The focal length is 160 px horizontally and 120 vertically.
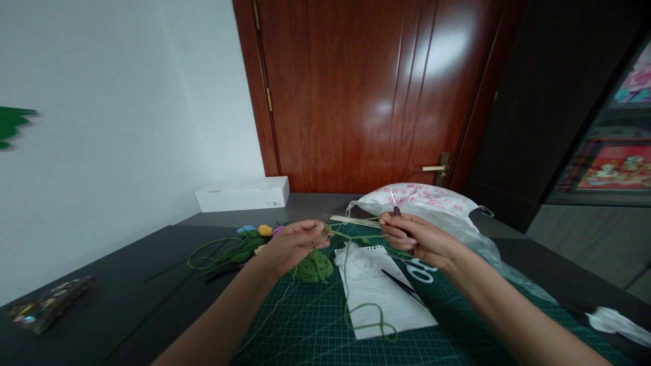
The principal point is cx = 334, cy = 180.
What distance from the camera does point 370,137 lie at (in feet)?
2.64

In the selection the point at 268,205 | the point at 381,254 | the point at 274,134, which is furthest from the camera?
the point at 274,134

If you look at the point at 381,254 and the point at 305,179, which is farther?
the point at 305,179

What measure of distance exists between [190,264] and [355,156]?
31.08 inches

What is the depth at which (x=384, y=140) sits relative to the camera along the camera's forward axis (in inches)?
31.75

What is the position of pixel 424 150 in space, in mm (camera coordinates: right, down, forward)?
(453, -197, 808)

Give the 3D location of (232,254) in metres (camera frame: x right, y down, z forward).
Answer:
(-0.272, 0.263, 0.431)

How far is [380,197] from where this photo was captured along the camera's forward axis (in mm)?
530

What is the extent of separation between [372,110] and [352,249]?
2.515 feet

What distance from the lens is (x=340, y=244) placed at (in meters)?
0.48

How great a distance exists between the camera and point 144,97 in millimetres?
739

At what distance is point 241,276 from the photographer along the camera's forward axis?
0.23m

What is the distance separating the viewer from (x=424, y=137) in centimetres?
78.7

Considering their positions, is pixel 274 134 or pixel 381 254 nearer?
pixel 381 254

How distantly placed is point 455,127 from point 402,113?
260mm

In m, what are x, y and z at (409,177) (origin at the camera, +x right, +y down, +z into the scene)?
(0.407, -0.018, 0.863)

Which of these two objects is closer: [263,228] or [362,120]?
[263,228]

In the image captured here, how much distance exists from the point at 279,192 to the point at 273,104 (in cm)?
56.5

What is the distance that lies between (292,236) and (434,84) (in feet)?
3.09

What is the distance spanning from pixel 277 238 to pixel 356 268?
0.24 m

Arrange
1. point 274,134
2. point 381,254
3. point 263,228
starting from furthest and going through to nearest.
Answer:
point 274,134
point 263,228
point 381,254

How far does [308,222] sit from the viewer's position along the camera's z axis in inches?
11.11

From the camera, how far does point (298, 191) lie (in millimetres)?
969
